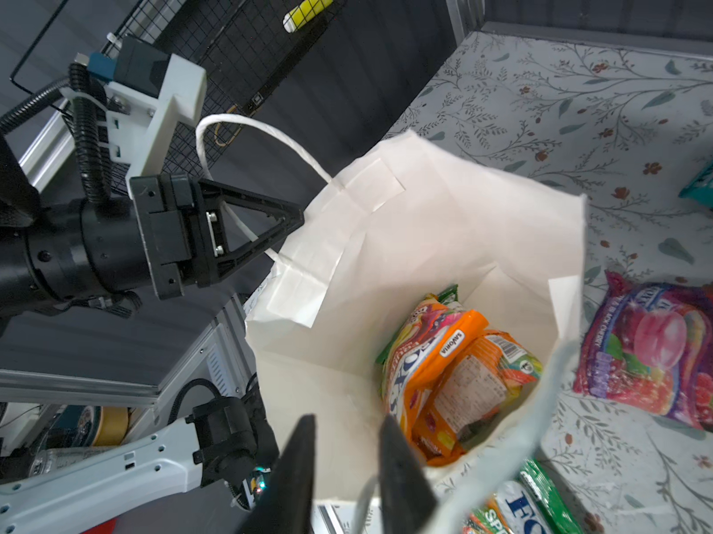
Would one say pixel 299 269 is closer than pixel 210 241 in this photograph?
No

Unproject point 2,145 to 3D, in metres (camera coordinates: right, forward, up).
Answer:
(-0.176, 0.141, 0.057)

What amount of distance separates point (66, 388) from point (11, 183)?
600mm

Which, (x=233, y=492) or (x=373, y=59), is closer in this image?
(x=233, y=492)

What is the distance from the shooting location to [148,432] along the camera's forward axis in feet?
2.108

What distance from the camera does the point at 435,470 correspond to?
0.235ft

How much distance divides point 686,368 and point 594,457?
0.364 feet

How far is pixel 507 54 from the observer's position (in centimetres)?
52.5

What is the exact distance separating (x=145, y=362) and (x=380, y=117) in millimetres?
703

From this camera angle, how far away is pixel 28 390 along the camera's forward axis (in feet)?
1.658

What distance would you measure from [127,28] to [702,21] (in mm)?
712

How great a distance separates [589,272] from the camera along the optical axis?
0.357m

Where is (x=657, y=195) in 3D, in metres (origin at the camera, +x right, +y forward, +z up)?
(0.342, 0.350, 0.077)

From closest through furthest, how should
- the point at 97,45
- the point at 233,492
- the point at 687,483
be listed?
the point at 687,483, the point at 97,45, the point at 233,492

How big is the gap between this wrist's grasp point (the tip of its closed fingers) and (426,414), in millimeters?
205

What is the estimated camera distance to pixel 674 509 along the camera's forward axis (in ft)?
0.879

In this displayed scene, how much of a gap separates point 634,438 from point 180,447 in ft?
1.539

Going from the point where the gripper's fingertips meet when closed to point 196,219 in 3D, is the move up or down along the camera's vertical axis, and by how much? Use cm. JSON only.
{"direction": "up", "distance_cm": 7.6}

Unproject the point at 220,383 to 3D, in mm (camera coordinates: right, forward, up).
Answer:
(-269, 587, -214)

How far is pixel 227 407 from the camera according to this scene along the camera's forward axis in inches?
15.48

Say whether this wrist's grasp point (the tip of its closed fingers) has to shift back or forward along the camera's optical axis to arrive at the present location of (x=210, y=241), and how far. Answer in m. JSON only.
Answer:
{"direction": "forward", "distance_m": 0.090}

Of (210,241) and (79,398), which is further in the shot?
(79,398)

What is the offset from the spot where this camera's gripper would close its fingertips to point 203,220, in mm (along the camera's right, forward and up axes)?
(-91, 87, 76)

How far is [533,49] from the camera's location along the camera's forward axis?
50.1cm

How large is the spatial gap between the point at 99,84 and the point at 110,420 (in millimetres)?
745

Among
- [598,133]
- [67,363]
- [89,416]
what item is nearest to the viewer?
[598,133]

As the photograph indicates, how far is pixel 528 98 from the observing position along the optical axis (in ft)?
1.559
